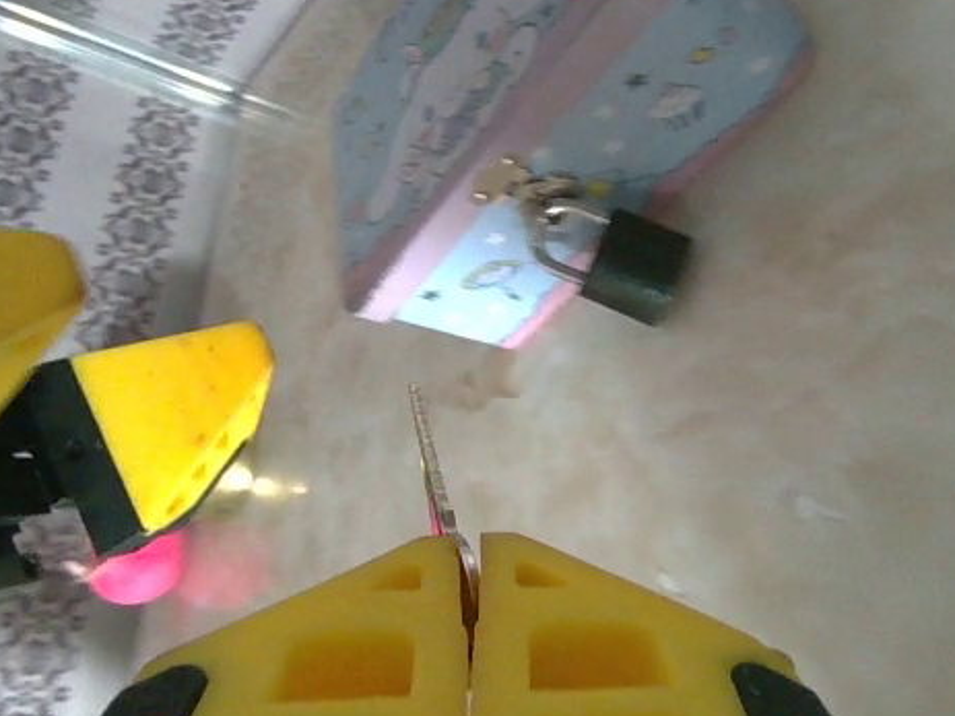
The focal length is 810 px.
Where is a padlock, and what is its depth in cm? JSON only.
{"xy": [640, 265], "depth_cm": 25.9}
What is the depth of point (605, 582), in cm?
7.8
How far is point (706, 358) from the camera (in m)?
0.25
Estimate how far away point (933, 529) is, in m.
0.18
